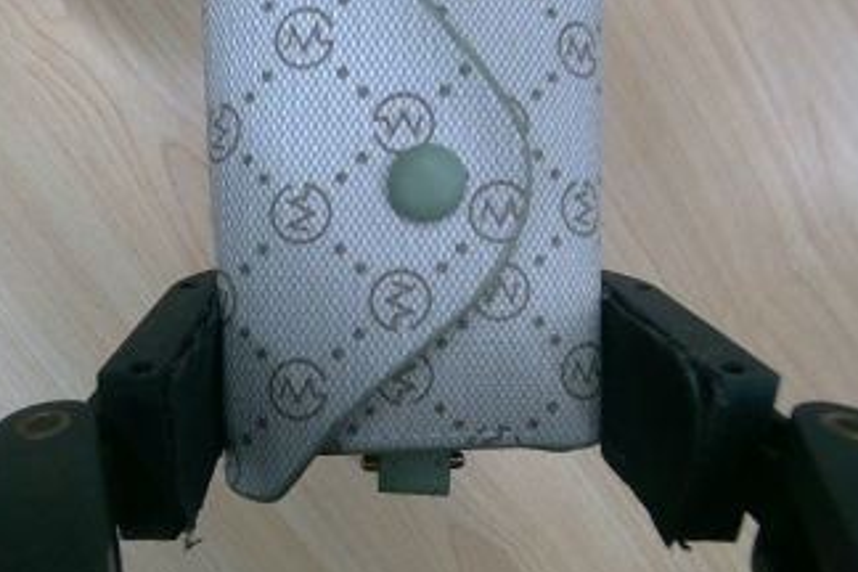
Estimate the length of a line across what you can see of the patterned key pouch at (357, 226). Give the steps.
Physical span ~ 5.0 cm
Edges: (215, 226), (597, 226)
Apparent span = 597 - 215 = 382 px
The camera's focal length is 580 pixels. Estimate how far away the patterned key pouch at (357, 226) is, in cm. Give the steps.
Depth = focal length * physical span / apparent span = 580 * 5.0 / 382 = 7.6 cm
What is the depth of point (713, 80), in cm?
23.2
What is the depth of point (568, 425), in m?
0.077
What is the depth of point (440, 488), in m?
0.082
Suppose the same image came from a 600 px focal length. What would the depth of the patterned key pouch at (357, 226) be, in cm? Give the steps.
Depth = focal length * physical span / apparent span = 600 * 5.0 / 382 = 7.9 cm
